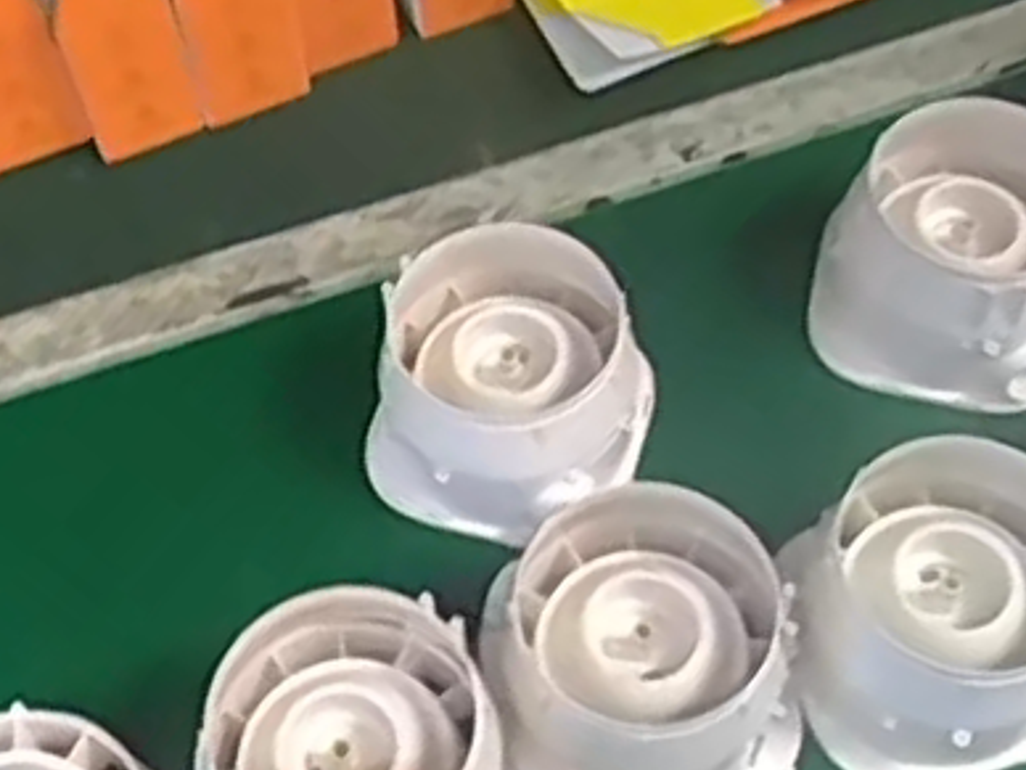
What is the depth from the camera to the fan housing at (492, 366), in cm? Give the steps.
Opposite edges: (512, 222), (512, 550)
Actual size across the view ≈ 16.5 cm
Size in pixels = 550 - 222 = 328 px
Focal length ≈ 1550 px
Distance from the camera = focal length * actual size / size in pixels = 1550 * 16.5 / 328 = 78.0 cm
